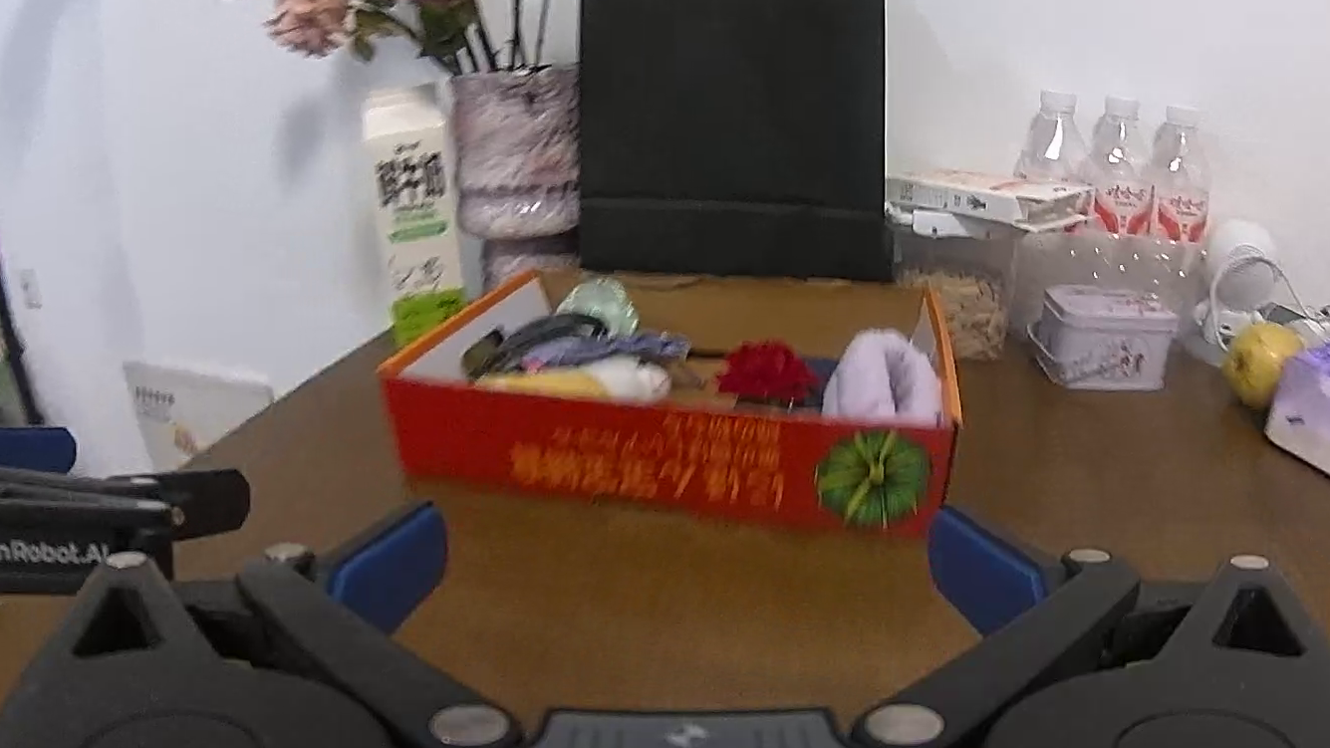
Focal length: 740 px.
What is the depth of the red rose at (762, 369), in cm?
42.8
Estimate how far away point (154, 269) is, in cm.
92.9
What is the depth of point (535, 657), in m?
0.29
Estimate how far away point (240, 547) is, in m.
0.35
